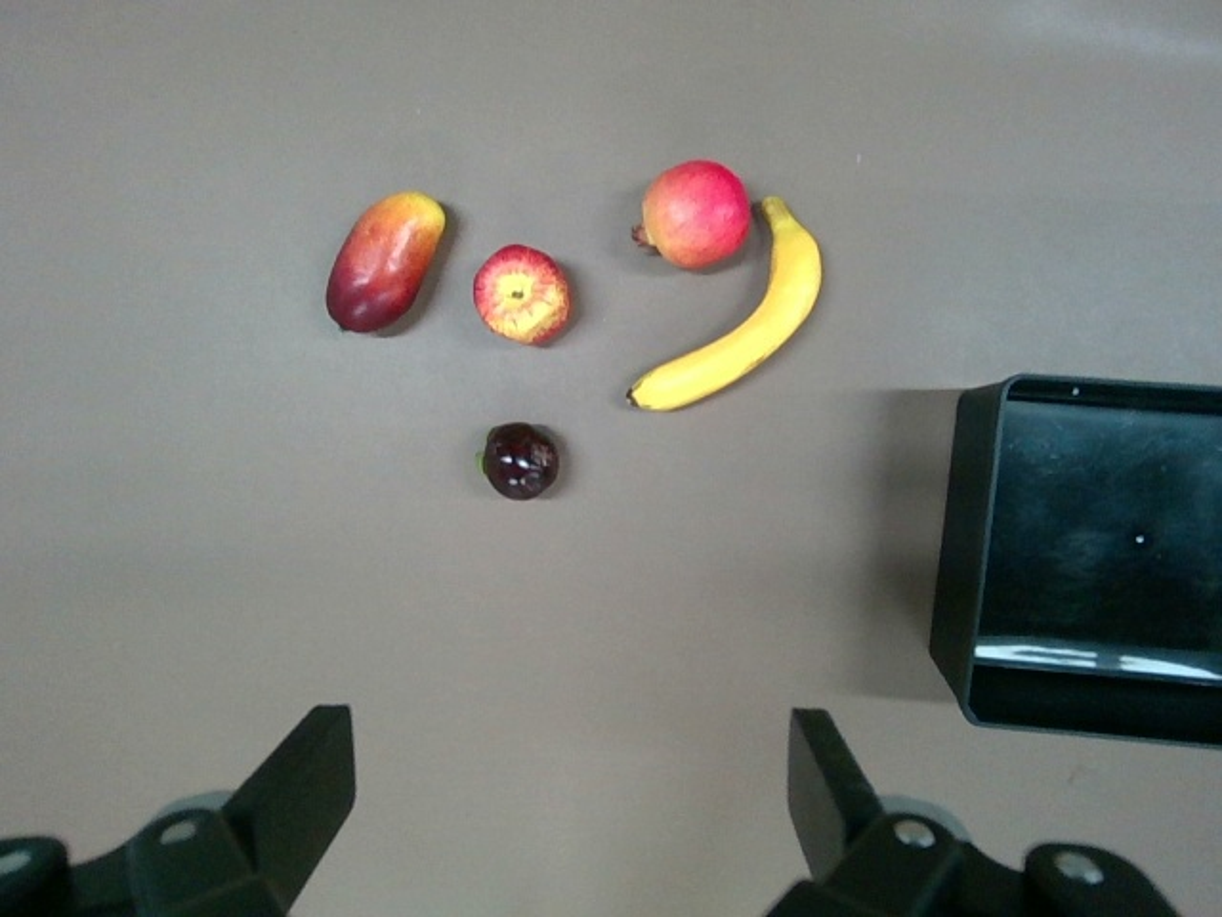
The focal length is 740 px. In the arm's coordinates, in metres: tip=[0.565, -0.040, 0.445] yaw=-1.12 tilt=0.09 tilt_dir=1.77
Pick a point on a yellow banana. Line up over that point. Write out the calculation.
Yellow banana: pixel (697, 373)
Spot straight below the gripper: (654, 505)
Gap right in the image ≈ 0.037 m
Gap up in the image ≈ 0.104 m
Image right, in the arm's axes = (cos(yaw), sin(yaw)) = (cos(-1.12), sin(-1.12)) = (0.436, -0.900)
Image up, in the arm's axes = (-sin(yaw), cos(yaw)) = (0.900, 0.436)
Move = gap right × image right + gap up × image up = 0.037 × (0.436, -0.900) + 0.104 × (0.900, 0.436) = (0.110, 0.012) m
New position = tip + move = (0.565, -0.040) + (0.110, 0.012) = (0.675, -0.028) m
Distance to move = √(0.110² + 0.012²) = 0.111 m
Lined up already (within 0.02 m)? 0.111 ≥ 0.02, so no
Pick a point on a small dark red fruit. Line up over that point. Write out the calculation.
Small dark red fruit: pixel (520, 459)
Spot straight below the gripper: (654, 505)
Gap right in the image ≈ -0.098 m
Gap up in the image ≈ 0.042 m
Image right, in the arm's axes = (cos(yaw), sin(yaw)) = (cos(-1.12), sin(-1.12)) = (0.436, -0.900)
Image up, in the arm's axes = (-sin(yaw), cos(yaw)) = (0.900, 0.436)
Move = gap right × image right + gap up × image up = -0.098 × (0.436, -0.900) + 0.042 × (0.900, 0.436) = (-0.005, 0.107) m
New position = tip + move = (0.565, -0.040) + (-0.005, 0.107) = (0.560, 0.067) m
Distance to move = √((-0.005)² + 0.107²) = 0.107 m
Lined up already (within 0.02 m)? 0.107 ≥ 0.02, so no
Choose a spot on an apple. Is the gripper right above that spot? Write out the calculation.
Apple: pixel (520, 281)
Spot straight below the gripper: (654, 505)
Gap right in the image ≈ -0.091 m
Gap up in the image ≈ 0.173 m
Image right, in the arm's axes = (cos(yaw), sin(yaw)) = (cos(-1.12), sin(-1.12)) = (0.436, -0.900)
Image up, in the arm's axes = (-sin(yaw), cos(yaw)) = (0.900, 0.436)
Move = gap right × image right + gap up × image up = -0.091 × (0.436, -0.900) + 0.173 × (0.900, 0.436) = (0.116, 0.157) m
New position = tip + move = (0.565, -0.040) + (0.116, 0.157) = (0.681, 0.117) m
Distance to move = √(0.116² + 0.157²) = 0.195 m
Lined up (within 0.02 m)? 0.195 ≥ 0.02, so no
